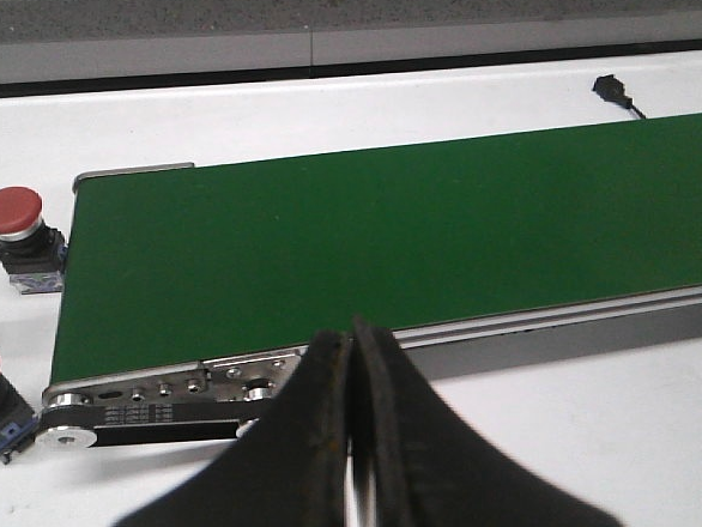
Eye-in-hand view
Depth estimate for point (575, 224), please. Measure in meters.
about 0.382 meters
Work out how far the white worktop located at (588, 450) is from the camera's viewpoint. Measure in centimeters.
about 36.6 centimeters
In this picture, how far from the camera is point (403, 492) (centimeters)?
about 6.6 centimeters
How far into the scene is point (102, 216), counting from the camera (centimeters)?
about 37.1 centimeters
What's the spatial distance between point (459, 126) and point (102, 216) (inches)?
about 12.7 inches
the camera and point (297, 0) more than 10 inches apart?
yes
